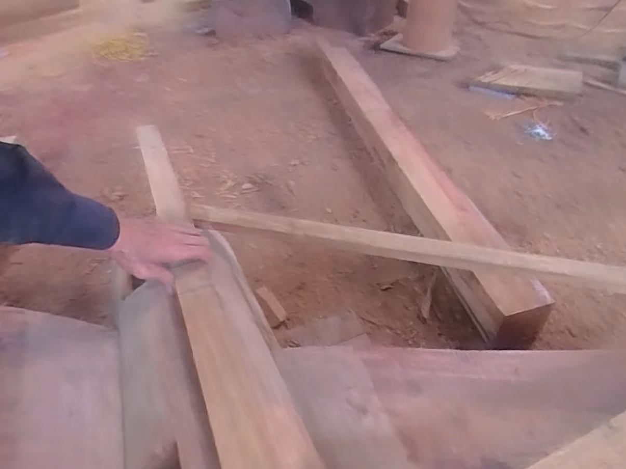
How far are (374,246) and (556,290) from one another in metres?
0.636

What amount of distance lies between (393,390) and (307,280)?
57.2cm

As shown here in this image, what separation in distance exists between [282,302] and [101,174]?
0.973 m

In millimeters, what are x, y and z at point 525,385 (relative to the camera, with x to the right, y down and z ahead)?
(274, 194, 519)

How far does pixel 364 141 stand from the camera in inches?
60.66

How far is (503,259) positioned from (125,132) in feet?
4.923

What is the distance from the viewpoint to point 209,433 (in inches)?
16.63

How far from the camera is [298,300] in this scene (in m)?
1.027

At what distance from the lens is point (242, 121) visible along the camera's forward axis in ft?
5.717

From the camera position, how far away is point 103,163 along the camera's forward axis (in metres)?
1.564

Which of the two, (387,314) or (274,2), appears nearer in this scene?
(387,314)

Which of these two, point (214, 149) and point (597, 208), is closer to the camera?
point (597, 208)

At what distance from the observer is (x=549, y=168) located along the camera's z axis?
1.444m

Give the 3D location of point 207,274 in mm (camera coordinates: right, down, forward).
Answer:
(-159, 60, 604)

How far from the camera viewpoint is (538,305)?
2.738ft

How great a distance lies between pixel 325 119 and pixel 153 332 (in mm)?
1326

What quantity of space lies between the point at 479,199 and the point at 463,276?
452 mm

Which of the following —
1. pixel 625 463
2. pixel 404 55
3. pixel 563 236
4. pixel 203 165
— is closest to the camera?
pixel 625 463

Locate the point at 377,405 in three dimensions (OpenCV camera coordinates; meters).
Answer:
(0.079, 0.209, 0.492)

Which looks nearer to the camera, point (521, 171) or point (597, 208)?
point (597, 208)

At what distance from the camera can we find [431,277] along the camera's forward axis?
1.024 meters

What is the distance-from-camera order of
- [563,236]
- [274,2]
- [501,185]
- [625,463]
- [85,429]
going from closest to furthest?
1. [625,463]
2. [85,429]
3. [563,236]
4. [501,185]
5. [274,2]

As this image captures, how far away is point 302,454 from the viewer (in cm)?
45.2
